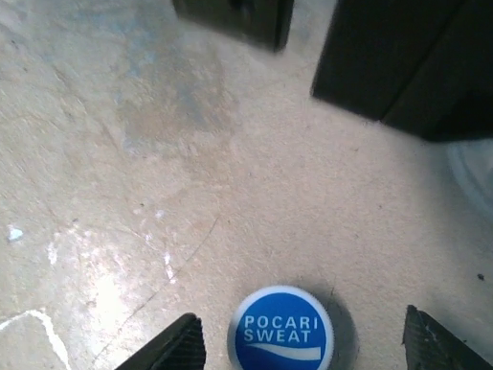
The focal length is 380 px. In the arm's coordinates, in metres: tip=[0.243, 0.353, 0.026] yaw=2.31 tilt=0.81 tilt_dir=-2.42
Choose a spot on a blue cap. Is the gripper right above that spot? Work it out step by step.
Blue cap: pixel (280, 341)
Going straight down, the gripper lands at: (303, 331)
Error right in the image ≈ -0.006 m
Error up in the image ≈ -0.002 m
Image right, in the arm's axes = (cos(yaw), sin(yaw)) = (cos(2.31), sin(2.31)) = (-0.674, 0.739)
Image up, in the arm's axes = (-sin(yaw), cos(yaw)) = (-0.739, -0.674)
Move = error right * image right + error up * image up = -0.006 * (-0.674, 0.739) + (-0.002) * (-0.739, -0.674) = (0.006, -0.003) m
New position = tip + move = (0.243, 0.353) + (0.006, -0.003) = (0.249, 0.350) m
Distance to move = sqrt(0.006^2 + (-0.003)^2) = 0.007 m
Lined up (within 0.02 m)? 0.007 < 0.02, so yes
